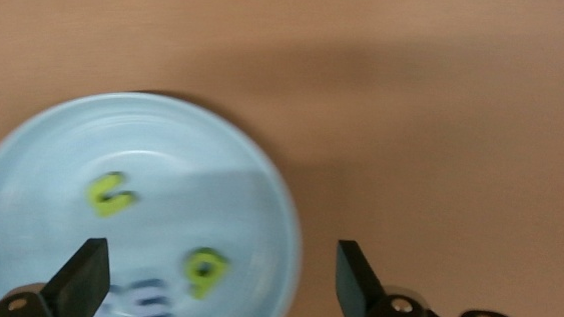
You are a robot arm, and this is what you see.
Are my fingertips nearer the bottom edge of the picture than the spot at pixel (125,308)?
No.
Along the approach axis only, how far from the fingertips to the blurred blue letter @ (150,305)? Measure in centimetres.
9.1 centimetres.
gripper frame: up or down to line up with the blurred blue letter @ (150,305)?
Down.
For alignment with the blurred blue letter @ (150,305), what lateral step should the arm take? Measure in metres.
Left: 0.055 metres.
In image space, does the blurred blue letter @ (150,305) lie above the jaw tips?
No.
